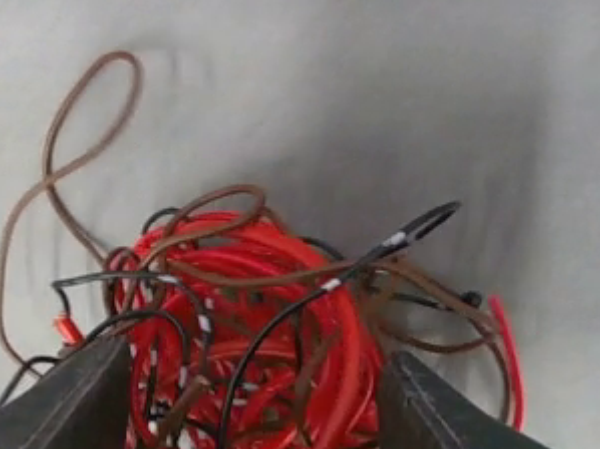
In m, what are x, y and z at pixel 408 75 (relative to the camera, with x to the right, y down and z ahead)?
(0.023, -0.032, 0.172)

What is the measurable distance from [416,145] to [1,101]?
4.37 inches

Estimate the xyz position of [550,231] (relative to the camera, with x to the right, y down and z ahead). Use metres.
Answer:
(0.053, 0.002, 0.170)

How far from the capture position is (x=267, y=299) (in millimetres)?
166

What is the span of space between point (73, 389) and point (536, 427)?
0.370 ft

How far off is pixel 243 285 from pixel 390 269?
0.036m

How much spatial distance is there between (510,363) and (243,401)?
6.1cm

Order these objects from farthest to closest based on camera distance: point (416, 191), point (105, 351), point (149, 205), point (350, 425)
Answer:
1. point (149, 205)
2. point (416, 191)
3. point (350, 425)
4. point (105, 351)

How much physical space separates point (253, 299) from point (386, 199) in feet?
0.127

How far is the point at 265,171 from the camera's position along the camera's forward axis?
0.188m

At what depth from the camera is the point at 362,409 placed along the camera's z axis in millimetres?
159

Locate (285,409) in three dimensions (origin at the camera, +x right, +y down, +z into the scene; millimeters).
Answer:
(-3, 39, 164)

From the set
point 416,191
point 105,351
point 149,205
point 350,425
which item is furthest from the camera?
point 149,205

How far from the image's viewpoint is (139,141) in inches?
7.74

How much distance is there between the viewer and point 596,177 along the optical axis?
16.5cm

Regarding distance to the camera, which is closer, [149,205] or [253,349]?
[253,349]

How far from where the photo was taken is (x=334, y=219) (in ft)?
0.607

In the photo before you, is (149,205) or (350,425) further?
(149,205)

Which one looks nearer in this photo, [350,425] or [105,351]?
[105,351]

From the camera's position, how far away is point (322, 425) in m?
0.156

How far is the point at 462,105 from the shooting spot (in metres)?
0.170

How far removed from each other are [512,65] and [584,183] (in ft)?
0.094

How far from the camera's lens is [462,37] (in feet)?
0.547
